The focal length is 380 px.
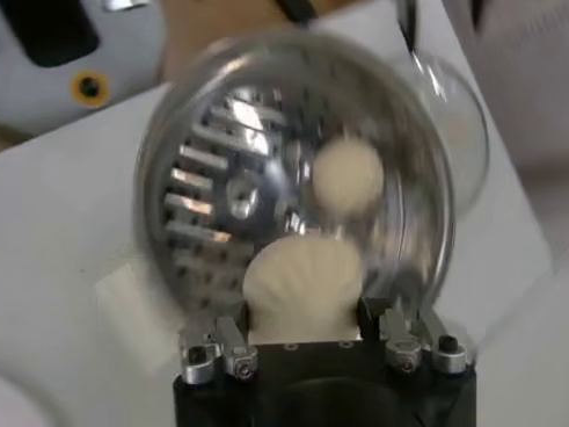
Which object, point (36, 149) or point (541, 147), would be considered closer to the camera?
point (36, 149)

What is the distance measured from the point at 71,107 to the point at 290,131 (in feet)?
2.389

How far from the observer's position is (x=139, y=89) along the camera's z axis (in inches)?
37.72

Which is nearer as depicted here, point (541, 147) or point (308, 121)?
point (308, 121)

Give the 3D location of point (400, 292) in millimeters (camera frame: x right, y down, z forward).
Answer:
(115, 79, 377)

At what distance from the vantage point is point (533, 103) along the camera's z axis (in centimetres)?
89.7

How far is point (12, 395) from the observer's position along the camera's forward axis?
406 mm

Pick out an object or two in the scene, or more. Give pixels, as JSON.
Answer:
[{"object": "cream baozi", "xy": [303, 284]}]

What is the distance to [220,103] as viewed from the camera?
36.1 centimetres

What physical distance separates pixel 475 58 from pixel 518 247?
0.525m

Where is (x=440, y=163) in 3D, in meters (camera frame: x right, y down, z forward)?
(0.153, -0.049, 0.374)

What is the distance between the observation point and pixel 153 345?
292mm

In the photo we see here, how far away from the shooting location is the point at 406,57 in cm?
65.3

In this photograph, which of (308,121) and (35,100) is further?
(35,100)

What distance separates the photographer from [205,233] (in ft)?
1.175

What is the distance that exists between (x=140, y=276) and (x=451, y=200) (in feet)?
0.961

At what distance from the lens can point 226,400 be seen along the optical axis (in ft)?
0.429

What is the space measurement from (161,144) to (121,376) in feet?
1.017
